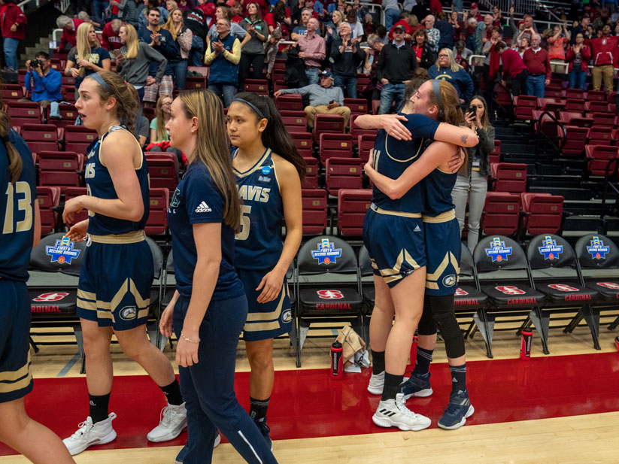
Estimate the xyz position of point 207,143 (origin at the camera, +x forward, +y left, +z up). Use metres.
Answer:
(1.85, 0.36, 0.32)

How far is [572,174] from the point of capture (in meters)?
8.24

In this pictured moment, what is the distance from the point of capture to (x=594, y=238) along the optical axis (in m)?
4.60

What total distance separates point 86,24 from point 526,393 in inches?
250

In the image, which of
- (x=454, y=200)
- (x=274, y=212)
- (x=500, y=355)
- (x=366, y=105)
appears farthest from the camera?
(x=366, y=105)

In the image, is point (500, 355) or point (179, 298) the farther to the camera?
point (500, 355)

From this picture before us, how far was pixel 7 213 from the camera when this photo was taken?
5.69 ft

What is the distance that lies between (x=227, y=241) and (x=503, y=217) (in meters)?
4.43

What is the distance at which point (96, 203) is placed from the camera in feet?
7.37

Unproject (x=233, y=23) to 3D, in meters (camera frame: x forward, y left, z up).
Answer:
(7.64, 1.11, 3.06)

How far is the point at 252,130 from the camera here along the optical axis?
2.27m

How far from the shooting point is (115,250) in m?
2.41

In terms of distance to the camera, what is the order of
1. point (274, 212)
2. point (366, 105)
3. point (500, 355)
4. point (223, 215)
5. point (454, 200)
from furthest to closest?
point (366, 105)
point (454, 200)
point (500, 355)
point (274, 212)
point (223, 215)

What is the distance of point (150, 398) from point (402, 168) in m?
2.01

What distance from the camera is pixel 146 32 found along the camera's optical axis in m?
7.12

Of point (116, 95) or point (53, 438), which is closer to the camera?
point (53, 438)

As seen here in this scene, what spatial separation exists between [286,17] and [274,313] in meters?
8.47

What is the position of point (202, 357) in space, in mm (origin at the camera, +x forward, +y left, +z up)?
(1826, 374, -441)

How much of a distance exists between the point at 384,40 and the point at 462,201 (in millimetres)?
5305

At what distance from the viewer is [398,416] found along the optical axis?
278 cm

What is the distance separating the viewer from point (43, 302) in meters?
3.42

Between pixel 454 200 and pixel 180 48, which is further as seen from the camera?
pixel 180 48

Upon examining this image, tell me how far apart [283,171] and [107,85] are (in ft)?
2.92
